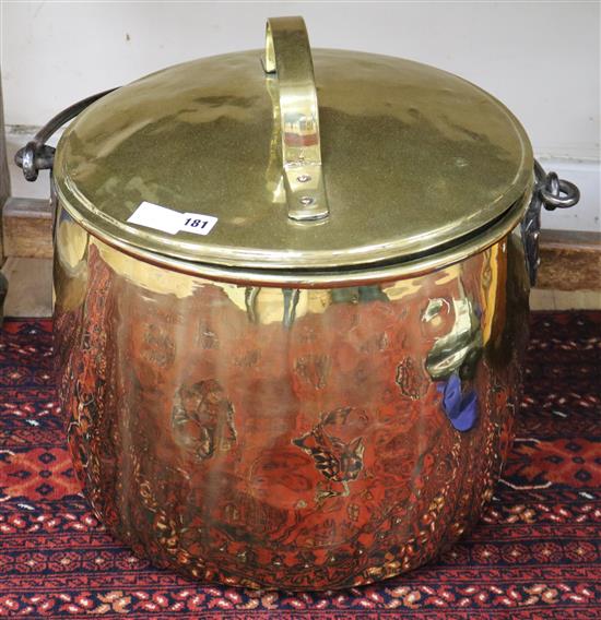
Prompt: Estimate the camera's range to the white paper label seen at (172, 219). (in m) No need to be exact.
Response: roughly 1.34 metres

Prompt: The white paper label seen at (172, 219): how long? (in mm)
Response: roughly 66 millimetres

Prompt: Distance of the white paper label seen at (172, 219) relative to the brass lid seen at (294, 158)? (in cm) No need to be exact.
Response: roughly 11 centimetres

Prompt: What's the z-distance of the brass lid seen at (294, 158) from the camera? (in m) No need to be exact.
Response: roughly 1.36 metres

